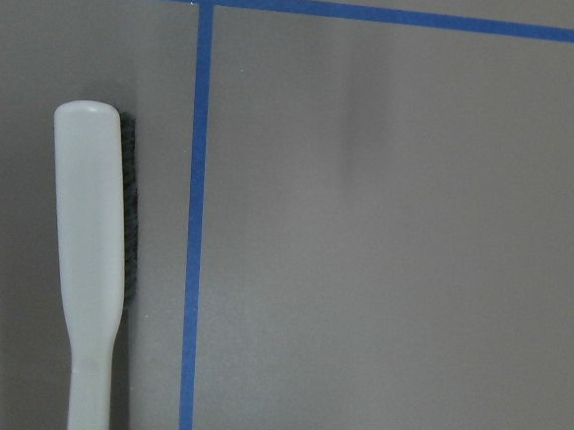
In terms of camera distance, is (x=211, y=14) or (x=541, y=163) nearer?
(x=211, y=14)

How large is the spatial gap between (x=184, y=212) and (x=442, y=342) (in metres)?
0.22

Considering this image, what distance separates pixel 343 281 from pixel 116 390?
0.19 m

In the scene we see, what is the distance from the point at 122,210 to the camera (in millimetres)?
296

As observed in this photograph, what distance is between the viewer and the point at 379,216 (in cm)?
34.5

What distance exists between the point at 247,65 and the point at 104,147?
0.12m

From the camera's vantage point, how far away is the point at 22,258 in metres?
0.32

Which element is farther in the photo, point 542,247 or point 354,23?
point 542,247

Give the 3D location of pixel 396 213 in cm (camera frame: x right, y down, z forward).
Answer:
(8.3, -0.1, 34.6)

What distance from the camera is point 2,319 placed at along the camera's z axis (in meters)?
0.32

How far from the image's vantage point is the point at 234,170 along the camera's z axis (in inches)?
12.98

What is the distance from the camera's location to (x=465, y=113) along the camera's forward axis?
0.34 m

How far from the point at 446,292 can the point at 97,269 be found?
256 mm

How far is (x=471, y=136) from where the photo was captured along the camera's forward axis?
0.35 metres

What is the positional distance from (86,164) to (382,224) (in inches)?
8.30

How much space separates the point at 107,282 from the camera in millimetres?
291

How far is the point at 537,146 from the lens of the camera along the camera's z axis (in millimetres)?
353

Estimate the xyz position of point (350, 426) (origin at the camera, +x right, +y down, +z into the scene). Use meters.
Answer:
(0.050, 0.167, 0.358)

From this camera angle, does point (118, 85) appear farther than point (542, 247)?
No

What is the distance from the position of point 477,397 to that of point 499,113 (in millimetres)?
224

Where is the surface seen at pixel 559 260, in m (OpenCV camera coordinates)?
(0.216, 0.036, 0.365)
